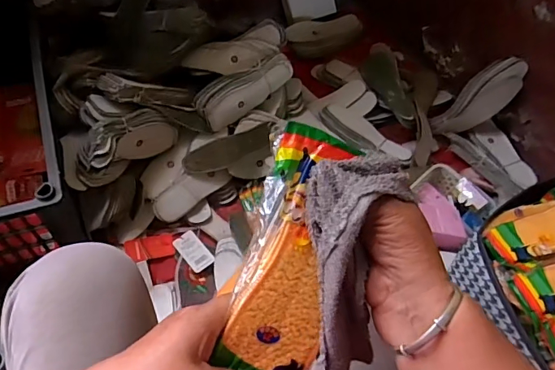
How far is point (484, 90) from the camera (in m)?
1.014
